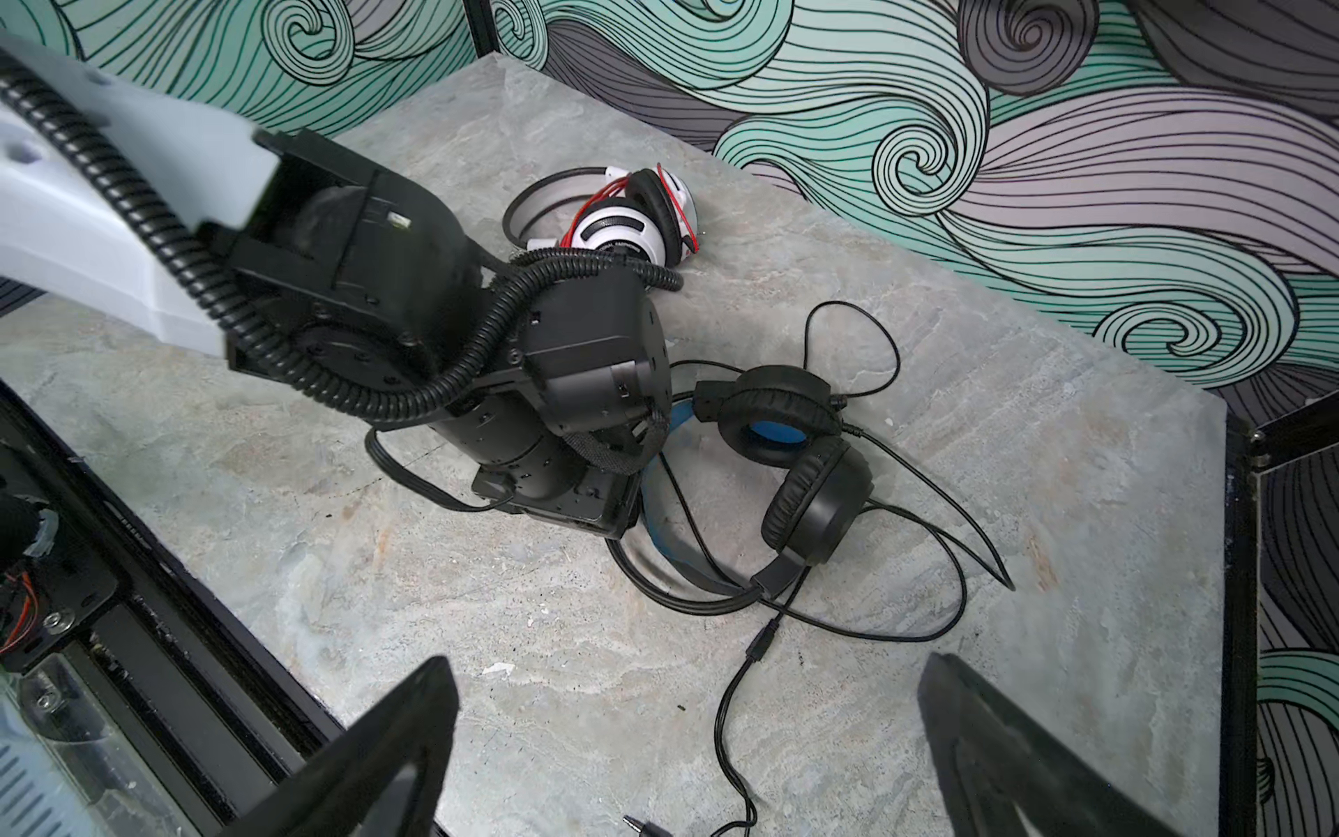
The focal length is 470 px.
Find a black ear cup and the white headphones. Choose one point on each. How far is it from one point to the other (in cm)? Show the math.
Black ear cup: at (820, 498), depth ≈ 33.7 cm
White headphones: at (639, 213), depth ≈ 47.5 cm
Difference across the image ≈ 28.4 cm
Depth difference = 47.5 − 33.7 = 13.8 cm
Total distance = √(difference across the image² + depth difference²) = √(28.4² + 13.8²) = 31.6 cm
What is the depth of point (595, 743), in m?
0.336
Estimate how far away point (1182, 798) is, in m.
0.344
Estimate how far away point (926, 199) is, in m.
0.589
